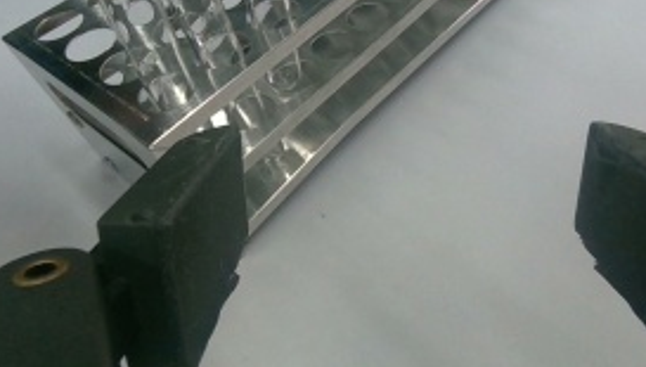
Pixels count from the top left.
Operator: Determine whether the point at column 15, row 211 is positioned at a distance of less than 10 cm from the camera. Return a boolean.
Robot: False
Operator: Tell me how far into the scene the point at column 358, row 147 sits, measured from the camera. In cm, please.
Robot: 23.5 cm
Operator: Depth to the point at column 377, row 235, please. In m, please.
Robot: 0.205 m
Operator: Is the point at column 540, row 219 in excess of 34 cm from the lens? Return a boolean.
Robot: False
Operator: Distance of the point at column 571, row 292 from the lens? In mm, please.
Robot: 174 mm
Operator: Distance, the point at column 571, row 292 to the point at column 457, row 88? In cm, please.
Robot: 11.3 cm
